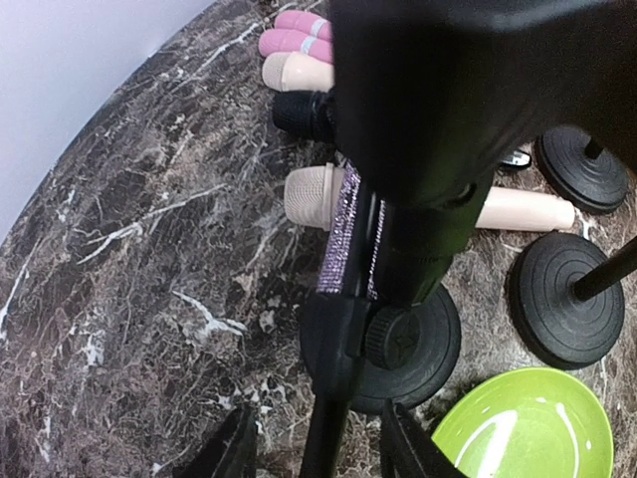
Input: Is pixel (109, 189) farther from the camera than pixel (87, 276)? Reply YES or NO.
Output: YES
Input: Is pixel (346, 391) farther from the camera than pixel (90, 360)? Reply YES or NO.
Output: NO
Input: Is pixel (220, 94) farther from the camera than pixel (304, 128)? Reply YES or NO.
Output: YES
Input: distance camera pixel (585, 365)
No need to be exact. Reply in plain English.
Output: The range from the camera to pixel (585, 365) is 7 inches.
Input: What's the straight distance from pixel (220, 94) over to pixel (87, 276)? No need to be exact. Reply in plain English.
Output: The distance separating pixel (220, 94) and pixel (87, 276) is roughly 10 inches.
